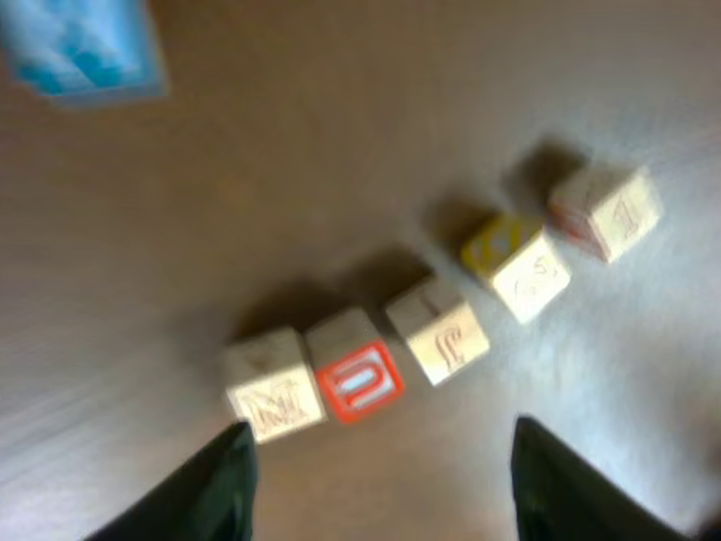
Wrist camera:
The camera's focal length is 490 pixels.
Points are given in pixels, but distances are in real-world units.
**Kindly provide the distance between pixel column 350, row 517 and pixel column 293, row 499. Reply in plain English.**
Close to 0.037 metres.

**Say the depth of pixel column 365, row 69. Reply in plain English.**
Estimated at 0.180 metres.

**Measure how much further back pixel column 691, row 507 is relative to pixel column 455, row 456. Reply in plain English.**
0.094 metres, approximately.

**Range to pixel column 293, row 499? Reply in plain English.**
0.250 metres.

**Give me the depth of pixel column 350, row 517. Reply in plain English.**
Approximately 0.265 metres.

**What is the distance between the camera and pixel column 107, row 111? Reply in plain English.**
About 0.164 metres.

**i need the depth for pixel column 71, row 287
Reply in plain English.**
Roughly 0.183 metres.

